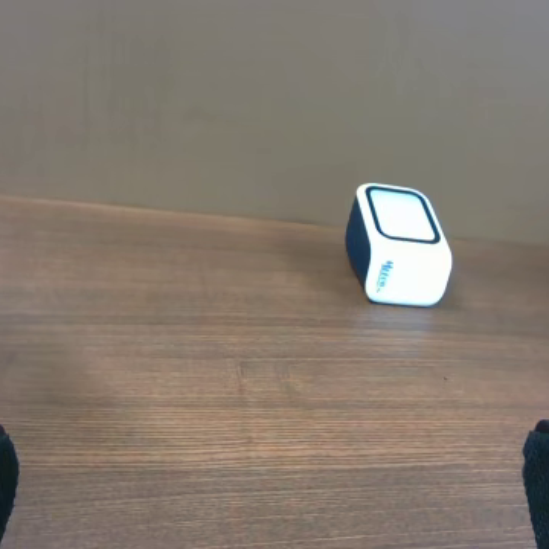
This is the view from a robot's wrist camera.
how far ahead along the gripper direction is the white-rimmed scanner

37.7 cm

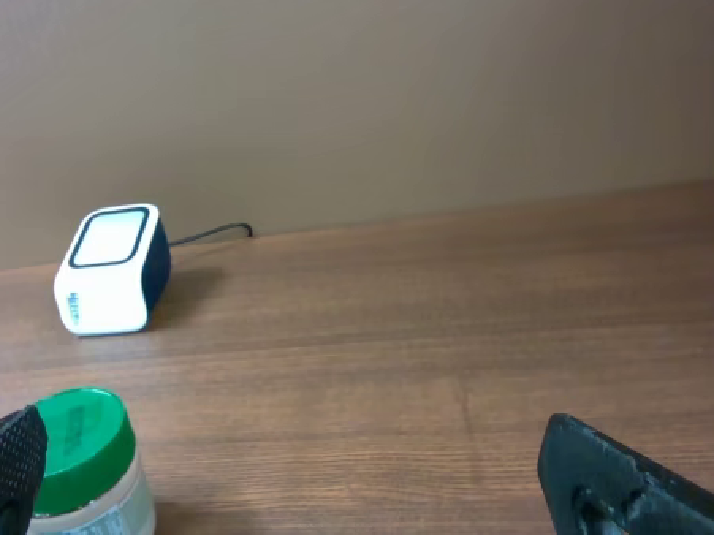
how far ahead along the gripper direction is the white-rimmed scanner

35.0 cm

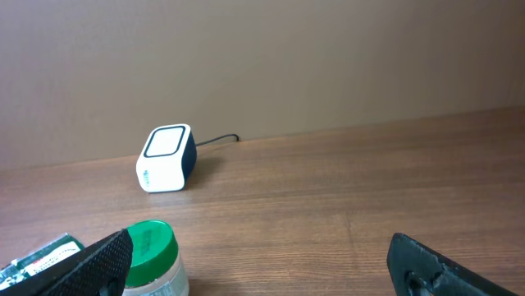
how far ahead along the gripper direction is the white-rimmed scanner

35.0 cm

